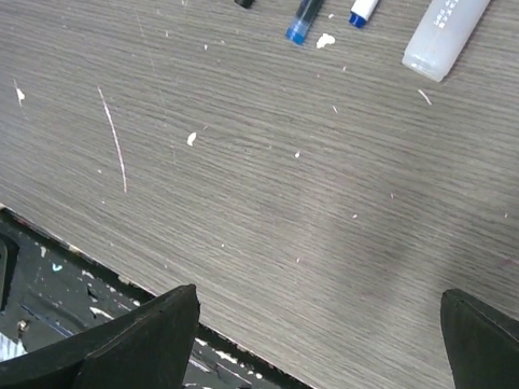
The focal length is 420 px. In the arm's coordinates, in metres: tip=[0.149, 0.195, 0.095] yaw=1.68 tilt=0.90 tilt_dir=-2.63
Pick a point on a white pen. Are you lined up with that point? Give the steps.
White pen: pixel (362, 8)
Spot straight below the gripper: (390, 268)
Gap right in the image ≈ -0.012 m
Gap up in the image ≈ 0.132 m
Image right, in the arm's axes = (cos(yaw), sin(yaw)) = (cos(1.68), sin(1.68)) = (-0.109, 0.994)
Image up, in the arm's axes = (-sin(yaw), cos(yaw)) = (-0.994, -0.109)
Move = gap right * image right + gap up * image up = -0.012 * (-0.109, 0.994) + 0.132 * (-0.994, -0.109) = (-0.130, -0.026) m
Target = tip + move = (0.149, 0.195) + (-0.130, -0.026) = (0.019, 0.169) m
Length of the move = sqrt((-0.130)^2 + (-0.026)^2) = 0.133 m
Lined up (within 0.02 m)? 0.133 >= 0.02, so no
